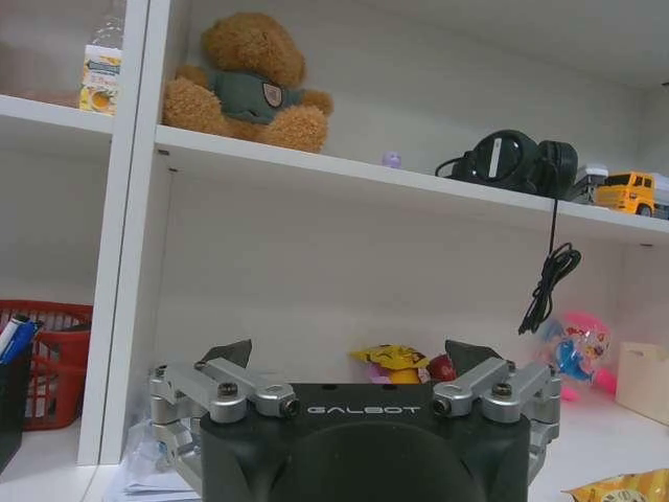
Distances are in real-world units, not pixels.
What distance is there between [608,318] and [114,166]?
1.011 meters

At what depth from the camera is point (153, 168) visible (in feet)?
1.386

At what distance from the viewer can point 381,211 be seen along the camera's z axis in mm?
738

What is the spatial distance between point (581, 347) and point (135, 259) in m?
0.790

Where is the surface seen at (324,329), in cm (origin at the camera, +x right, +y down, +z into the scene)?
(-1.1, 13.3, 72.3)

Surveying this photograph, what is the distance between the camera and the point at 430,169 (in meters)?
0.767

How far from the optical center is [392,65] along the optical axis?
2.399 feet

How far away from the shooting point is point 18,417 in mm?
401

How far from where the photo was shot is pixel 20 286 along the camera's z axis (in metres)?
0.583

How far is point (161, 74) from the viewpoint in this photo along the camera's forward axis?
1.328 ft

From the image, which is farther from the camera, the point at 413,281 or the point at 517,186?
the point at 413,281

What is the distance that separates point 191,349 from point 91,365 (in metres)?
0.263

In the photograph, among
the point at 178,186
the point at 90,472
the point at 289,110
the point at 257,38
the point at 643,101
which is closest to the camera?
the point at 90,472

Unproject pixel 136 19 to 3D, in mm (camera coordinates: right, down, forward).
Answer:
(-190, -230, 395)

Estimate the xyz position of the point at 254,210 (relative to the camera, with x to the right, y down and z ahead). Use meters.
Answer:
(-0.126, -0.073, 0.677)

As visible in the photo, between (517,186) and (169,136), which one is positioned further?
(517,186)

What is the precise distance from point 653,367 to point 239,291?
759 mm

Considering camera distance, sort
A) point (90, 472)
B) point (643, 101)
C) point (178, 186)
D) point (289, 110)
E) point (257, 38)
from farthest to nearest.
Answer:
point (643, 101) → point (178, 186) → point (257, 38) → point (289, 110) → point (90, 472)

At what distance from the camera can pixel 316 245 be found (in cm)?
71.0

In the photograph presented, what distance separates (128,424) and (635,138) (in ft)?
3.634

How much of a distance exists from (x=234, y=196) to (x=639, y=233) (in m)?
0.677

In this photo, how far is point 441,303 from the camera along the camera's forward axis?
78.8 centimetres
